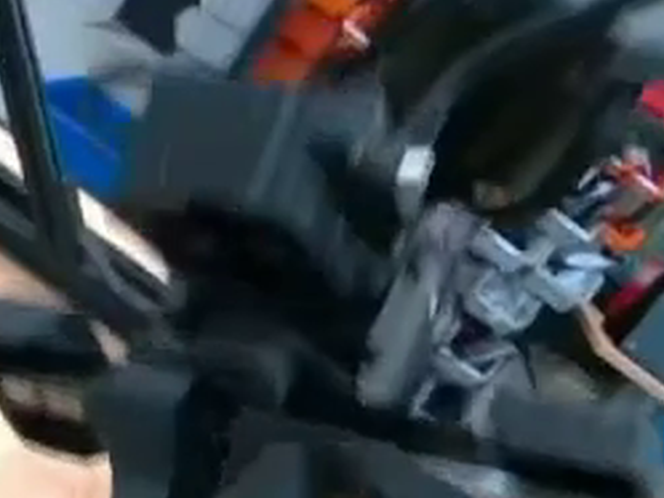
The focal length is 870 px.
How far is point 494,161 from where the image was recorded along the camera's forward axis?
233mm

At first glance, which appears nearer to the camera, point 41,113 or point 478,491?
point 478,491

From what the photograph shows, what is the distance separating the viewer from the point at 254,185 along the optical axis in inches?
6.96

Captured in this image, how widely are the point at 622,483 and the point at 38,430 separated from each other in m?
0.170

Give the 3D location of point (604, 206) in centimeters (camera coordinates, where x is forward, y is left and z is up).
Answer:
(213.7, -63.8, 9.5)

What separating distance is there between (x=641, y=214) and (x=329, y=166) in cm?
213.9

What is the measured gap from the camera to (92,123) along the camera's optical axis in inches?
94.27

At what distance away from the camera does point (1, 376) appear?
0.239 m

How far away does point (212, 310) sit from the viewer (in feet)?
0.705

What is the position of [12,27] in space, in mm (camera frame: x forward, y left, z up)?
(508, 191, 131)

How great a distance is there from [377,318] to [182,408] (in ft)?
0.175

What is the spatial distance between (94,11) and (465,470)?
4520 millimetres

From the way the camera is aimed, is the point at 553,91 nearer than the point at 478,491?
No

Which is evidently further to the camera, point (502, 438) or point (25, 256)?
point (25, 256)

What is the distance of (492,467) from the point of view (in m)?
0.190

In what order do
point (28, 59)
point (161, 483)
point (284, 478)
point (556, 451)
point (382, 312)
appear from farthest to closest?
1. point (28, 59)
2. point (382, 312)
3. point (161, 483)
4. point (556, 451)
5. point (284, 478)

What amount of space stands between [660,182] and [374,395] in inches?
82.13

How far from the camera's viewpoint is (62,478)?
40.2 cm

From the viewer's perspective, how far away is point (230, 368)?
0.674 feet

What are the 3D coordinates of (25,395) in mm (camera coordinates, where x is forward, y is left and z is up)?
(243, 90, -43)

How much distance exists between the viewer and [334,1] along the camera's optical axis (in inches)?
102.00

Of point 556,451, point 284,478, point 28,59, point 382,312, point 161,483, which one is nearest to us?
point 284,478

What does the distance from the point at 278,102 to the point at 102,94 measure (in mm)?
2414
